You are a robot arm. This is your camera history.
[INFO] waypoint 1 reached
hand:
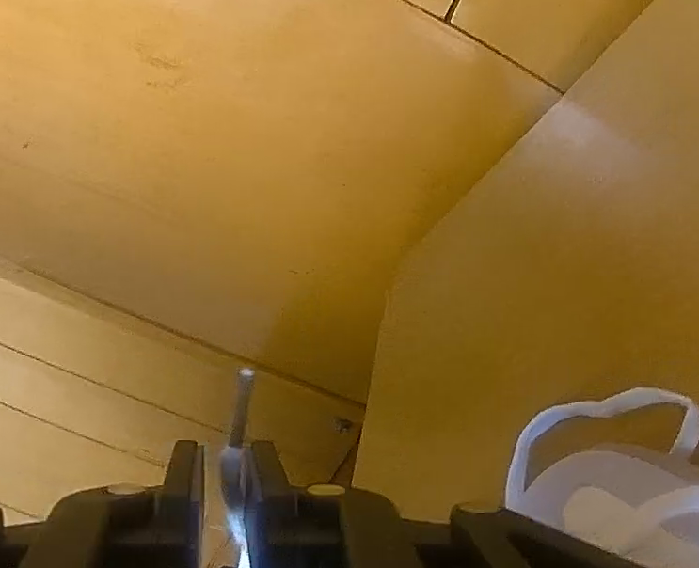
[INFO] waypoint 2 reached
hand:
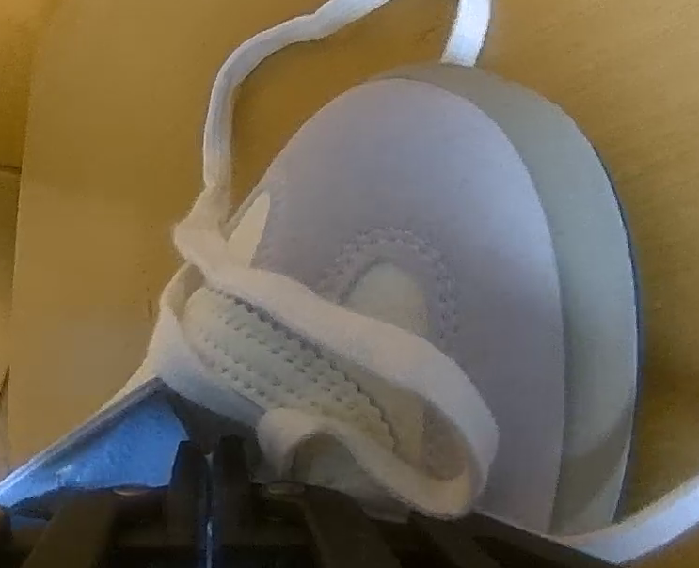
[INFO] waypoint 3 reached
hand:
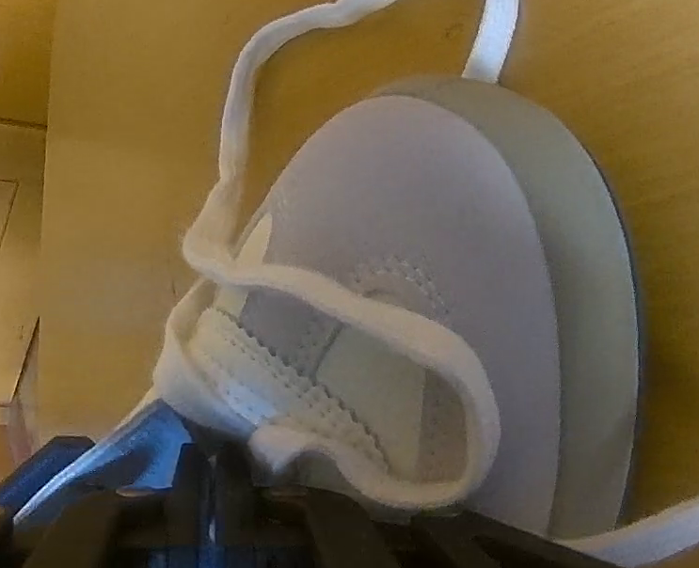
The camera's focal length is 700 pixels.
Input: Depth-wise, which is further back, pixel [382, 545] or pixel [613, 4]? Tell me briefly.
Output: Pixel [613, 4], by depth.
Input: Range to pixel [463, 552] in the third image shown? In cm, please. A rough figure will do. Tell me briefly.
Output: Somewhere near 9 cm.
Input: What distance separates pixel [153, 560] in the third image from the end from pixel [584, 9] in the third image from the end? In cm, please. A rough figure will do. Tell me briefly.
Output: About 58 cm apart.
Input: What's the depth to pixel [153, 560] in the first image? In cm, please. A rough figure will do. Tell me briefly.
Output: 10 cm from the camera.
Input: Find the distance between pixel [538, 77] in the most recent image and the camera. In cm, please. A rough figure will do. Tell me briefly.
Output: Approximately 18 cm.
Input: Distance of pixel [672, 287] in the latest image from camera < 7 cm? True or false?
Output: false
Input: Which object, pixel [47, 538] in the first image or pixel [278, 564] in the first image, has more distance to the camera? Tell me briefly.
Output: Probably pixel [278, 564] in the first image.
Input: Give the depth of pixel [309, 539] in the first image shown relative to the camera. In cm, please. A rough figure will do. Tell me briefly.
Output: That's 10 cm.
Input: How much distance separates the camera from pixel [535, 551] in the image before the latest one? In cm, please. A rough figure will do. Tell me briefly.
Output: I'd estimate 8 cm.
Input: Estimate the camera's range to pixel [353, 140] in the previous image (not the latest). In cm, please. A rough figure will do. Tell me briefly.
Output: Its depth is about 16 cm.
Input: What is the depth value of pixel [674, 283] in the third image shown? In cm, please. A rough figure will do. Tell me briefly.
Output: Looks like 15 cm.
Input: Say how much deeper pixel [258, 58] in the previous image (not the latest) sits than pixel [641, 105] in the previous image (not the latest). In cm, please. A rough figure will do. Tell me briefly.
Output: Just about 11 cm.
